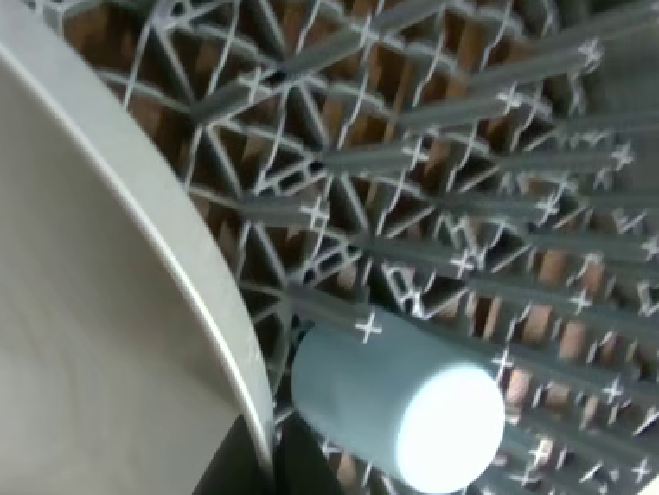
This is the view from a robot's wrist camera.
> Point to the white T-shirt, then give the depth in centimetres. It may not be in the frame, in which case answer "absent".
absent
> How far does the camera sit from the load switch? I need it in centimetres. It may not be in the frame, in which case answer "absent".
absent
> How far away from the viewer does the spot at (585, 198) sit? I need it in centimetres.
39.0 cm
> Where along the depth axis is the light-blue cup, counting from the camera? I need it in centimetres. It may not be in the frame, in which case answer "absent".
23.1 cm
